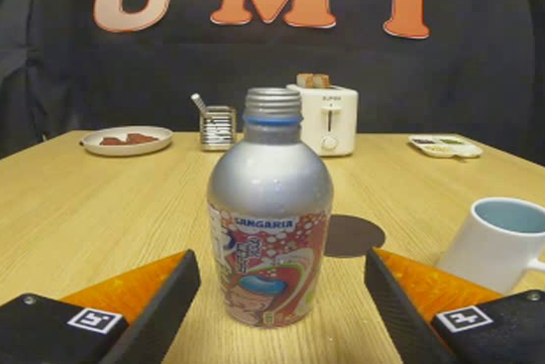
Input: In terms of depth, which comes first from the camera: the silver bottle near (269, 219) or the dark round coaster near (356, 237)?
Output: The silver bottle.
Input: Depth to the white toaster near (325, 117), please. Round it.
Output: About 24 inches.
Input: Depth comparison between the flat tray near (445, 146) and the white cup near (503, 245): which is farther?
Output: The flat tray.
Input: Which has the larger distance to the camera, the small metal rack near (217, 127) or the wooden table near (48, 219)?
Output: The small metal rack.
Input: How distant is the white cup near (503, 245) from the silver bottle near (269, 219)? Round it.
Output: About 6 inches.
